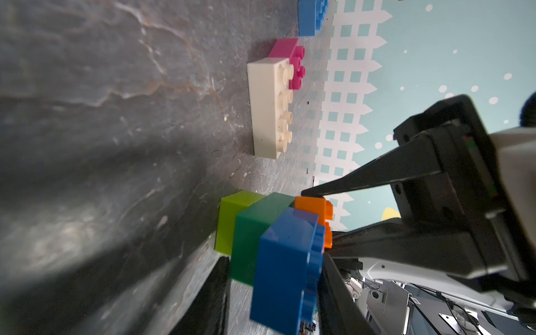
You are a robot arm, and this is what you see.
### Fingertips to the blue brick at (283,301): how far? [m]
0.016 m from the fingertips.

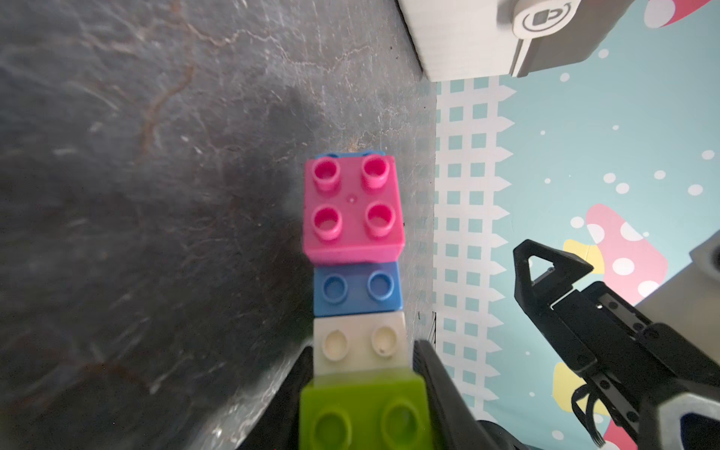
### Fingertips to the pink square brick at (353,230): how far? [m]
0.049 m from the fingertips.

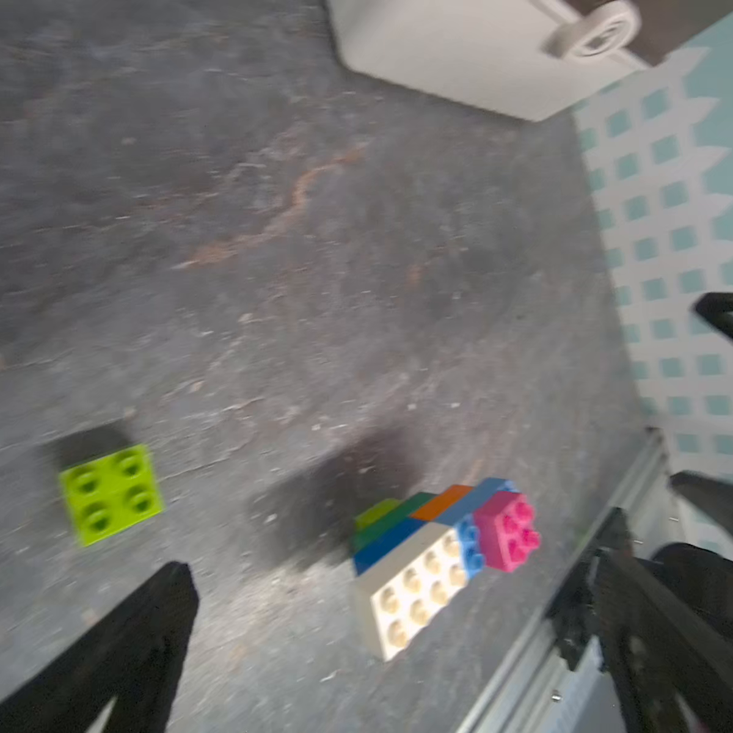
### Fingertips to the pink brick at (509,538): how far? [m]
0.169 m from the fingertips.

